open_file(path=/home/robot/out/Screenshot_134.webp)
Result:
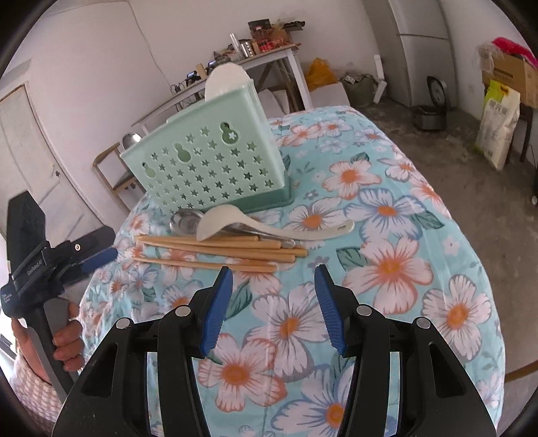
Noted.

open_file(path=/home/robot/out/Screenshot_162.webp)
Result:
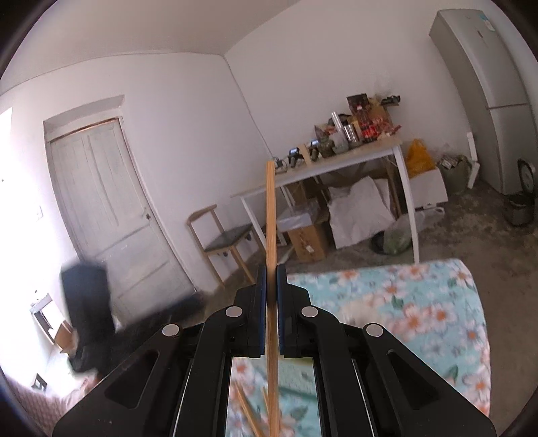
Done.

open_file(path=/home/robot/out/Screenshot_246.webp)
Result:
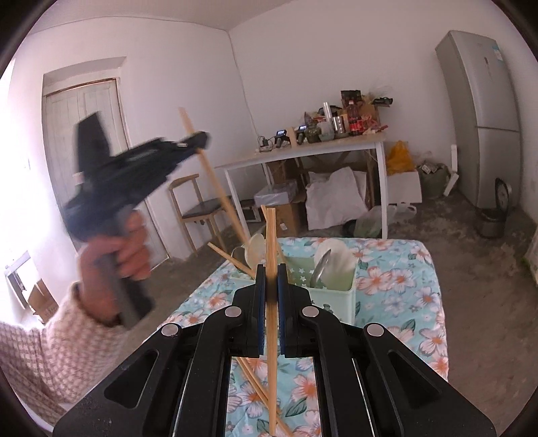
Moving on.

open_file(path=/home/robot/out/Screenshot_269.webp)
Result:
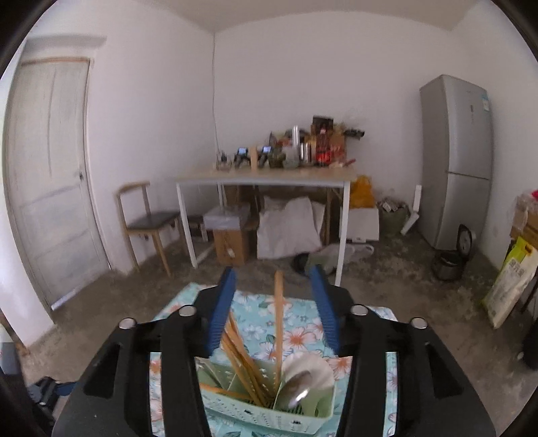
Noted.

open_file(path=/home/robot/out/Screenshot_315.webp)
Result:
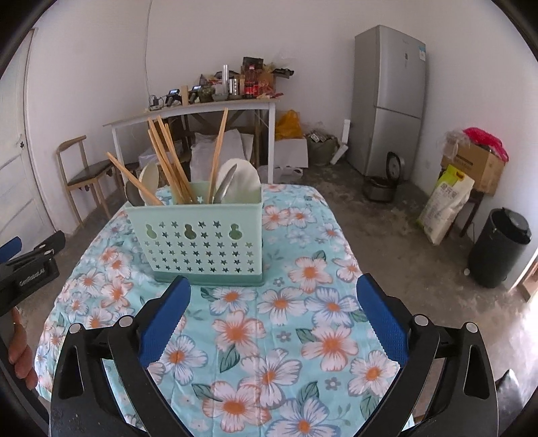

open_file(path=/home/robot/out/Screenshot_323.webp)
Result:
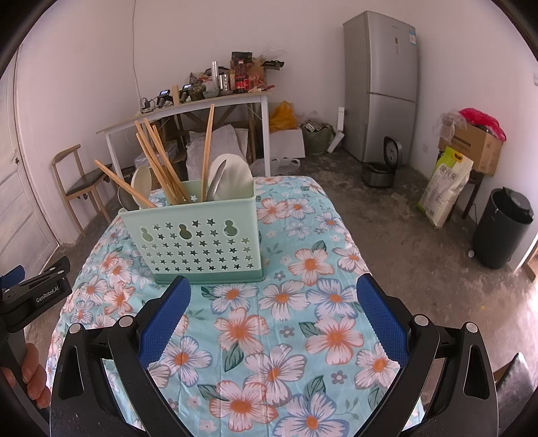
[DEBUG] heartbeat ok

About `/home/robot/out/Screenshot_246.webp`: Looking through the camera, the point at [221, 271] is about 52.6 cm away.
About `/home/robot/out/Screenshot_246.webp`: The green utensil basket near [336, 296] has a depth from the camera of 21.7 cm.
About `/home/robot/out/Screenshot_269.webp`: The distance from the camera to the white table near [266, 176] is 106.4 cm.
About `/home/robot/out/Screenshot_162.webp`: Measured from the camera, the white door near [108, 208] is 129.0 cm away.
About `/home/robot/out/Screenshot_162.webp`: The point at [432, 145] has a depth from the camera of 142.0 cm.
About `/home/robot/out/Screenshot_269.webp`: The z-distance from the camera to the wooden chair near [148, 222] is 136.5 cm.
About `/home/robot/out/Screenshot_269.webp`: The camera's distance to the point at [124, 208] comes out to 134.9 cm.
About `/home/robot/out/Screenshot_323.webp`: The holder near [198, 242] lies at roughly 22.9 cm from the camera.
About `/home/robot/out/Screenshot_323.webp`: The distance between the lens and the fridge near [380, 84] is 133.5 cm.
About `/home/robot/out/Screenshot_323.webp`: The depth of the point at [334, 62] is 161.7 cm.
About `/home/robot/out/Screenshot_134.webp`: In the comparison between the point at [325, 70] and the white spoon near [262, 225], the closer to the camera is the white spoon near [262, 225].
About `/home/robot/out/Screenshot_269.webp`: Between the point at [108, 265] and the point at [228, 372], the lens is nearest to the point at [228, 372].
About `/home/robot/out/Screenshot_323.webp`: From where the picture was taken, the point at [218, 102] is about 94.9 cm away.
